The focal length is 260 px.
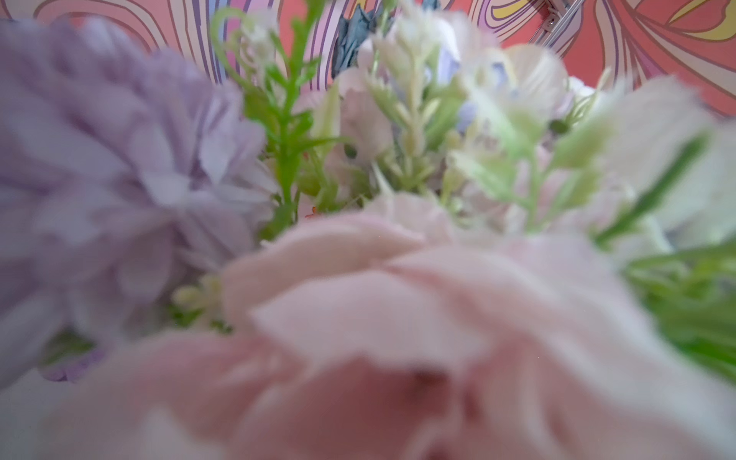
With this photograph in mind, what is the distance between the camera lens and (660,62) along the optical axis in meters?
0.477

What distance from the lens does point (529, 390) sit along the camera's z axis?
0.041 meters

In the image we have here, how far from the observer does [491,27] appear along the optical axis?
0.540 m

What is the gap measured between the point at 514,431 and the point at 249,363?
45 millimetres

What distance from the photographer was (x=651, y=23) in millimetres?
481

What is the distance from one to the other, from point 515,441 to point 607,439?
0.014 meters

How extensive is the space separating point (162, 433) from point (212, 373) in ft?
0.087

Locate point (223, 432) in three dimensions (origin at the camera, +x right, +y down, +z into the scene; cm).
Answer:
(-3.3, 4.4, 5.8)

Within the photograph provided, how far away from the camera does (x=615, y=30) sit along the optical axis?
51.9cm

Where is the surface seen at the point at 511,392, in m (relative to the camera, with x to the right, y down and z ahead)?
(0.023, 0.025, 0.041)

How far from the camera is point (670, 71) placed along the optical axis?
46.9 centimetres

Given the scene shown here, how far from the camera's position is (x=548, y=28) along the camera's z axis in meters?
0.592

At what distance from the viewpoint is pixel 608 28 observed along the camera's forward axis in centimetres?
52.8

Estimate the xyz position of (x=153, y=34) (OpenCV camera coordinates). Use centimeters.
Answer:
(-25.4, -21.0, 30.1)

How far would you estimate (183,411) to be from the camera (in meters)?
0.043
